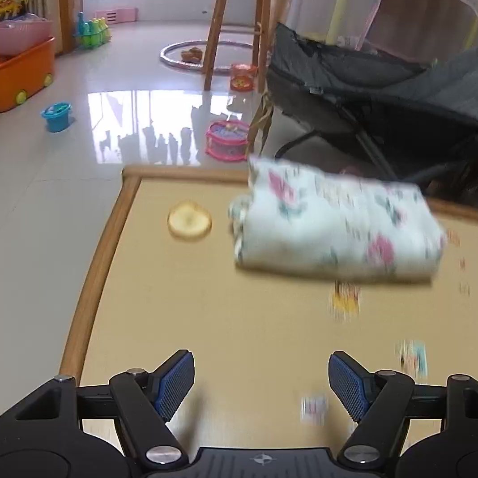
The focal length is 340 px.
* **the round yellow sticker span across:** 1.6 in
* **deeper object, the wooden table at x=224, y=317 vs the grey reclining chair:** the grey reclining chair
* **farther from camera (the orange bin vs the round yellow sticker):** the orange bin
